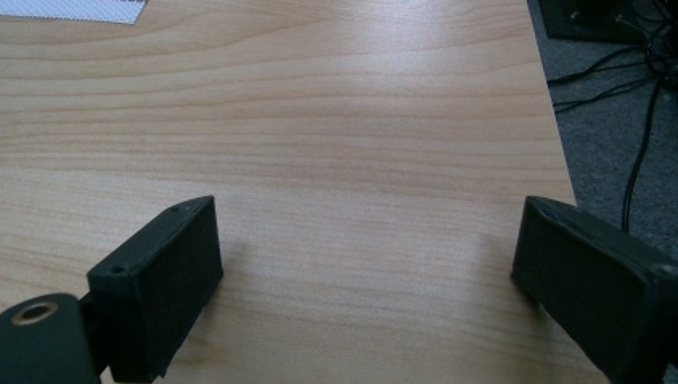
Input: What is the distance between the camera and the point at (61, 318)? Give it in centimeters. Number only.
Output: 5.5
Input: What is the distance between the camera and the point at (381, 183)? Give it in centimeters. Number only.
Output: 11.4
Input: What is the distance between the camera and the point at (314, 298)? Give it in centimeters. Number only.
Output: 9.7
